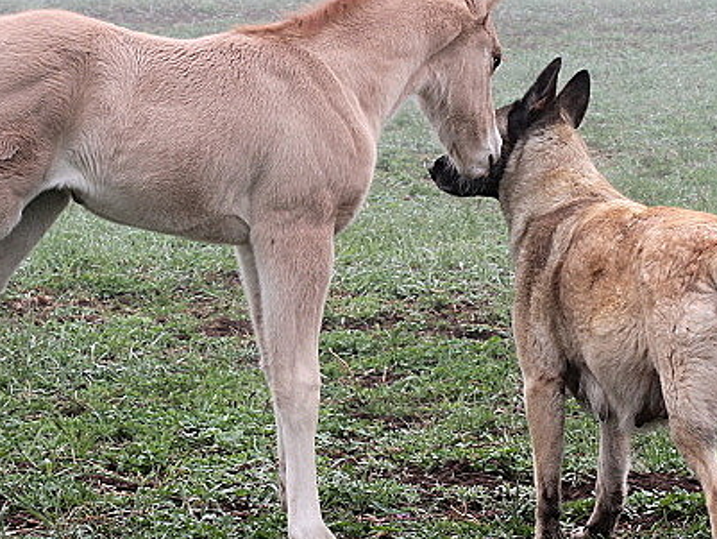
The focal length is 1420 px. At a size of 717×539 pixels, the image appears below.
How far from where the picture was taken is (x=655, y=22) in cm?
2358

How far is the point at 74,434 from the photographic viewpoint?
6.39m

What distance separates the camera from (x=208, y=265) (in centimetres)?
981

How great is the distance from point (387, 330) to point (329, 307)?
62 centimetres

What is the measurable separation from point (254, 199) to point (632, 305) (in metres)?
1.34

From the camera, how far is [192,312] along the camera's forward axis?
8727 mm

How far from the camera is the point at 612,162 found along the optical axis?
569 inches

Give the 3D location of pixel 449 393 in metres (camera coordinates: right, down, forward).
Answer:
(0.46, 0.63, 7.27)

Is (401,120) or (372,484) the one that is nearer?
(372,484)

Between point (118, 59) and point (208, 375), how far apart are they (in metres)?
2.87

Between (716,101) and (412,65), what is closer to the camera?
(412,65)

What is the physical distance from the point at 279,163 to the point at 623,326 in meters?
1.30

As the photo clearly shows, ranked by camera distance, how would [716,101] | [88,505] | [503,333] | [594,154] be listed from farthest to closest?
[716,101]
[594,154]
[503,333]
[88,505]

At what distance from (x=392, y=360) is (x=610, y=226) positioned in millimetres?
2813

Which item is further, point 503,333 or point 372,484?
point 503,333

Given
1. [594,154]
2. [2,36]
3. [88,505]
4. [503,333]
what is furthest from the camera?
[594,154]

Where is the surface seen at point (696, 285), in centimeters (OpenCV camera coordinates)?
(106, 5, 455)

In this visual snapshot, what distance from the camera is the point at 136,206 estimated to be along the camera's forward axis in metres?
4.88

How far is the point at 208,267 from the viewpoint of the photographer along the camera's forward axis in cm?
977

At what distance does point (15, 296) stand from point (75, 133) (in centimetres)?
440

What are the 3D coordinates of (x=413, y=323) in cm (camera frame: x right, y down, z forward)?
(33, 32, 852)

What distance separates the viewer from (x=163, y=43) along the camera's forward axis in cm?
503

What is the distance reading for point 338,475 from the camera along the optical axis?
6015 millimetres
